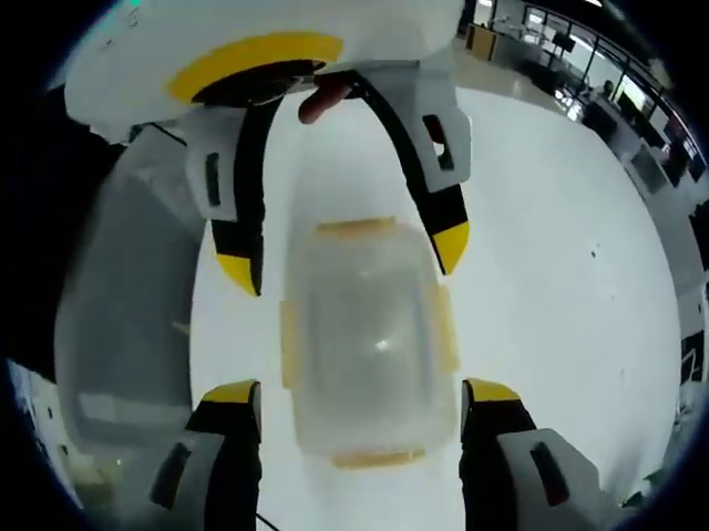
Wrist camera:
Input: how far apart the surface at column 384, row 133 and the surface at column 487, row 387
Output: 371 mm or so.
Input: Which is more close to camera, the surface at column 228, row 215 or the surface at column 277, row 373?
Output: It's the surface at column 228, row 215.
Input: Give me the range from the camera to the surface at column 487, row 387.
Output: Depth: 90 mm.
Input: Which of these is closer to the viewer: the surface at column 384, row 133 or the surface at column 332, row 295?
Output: The surface at column 332, row 295 sits closer.
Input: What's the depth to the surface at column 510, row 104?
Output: It's 396 mm away.
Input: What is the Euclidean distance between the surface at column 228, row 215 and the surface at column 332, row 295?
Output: The distance is about 152 mm.
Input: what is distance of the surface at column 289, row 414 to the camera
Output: 195 mm from the camera.
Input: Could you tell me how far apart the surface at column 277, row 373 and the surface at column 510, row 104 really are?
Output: Straight line: 748 mm.
